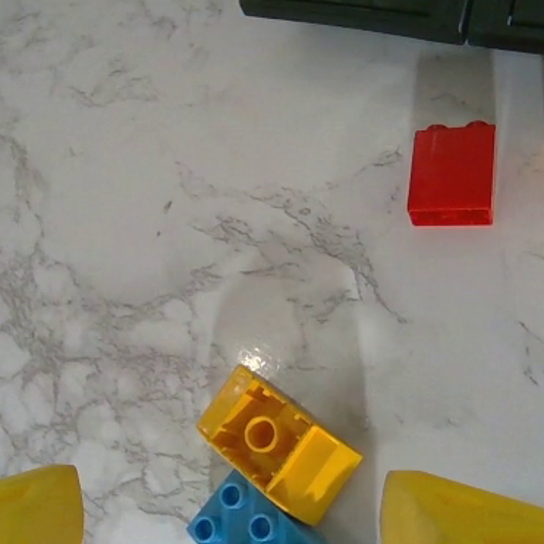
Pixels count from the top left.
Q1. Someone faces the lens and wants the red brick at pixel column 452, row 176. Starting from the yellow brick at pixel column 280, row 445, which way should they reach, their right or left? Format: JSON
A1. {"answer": "left"}

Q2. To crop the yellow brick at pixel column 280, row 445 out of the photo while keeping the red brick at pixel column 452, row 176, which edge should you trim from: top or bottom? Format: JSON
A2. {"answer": "bottom"}

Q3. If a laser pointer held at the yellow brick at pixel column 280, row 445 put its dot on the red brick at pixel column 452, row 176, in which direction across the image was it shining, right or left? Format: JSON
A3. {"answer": "right"}

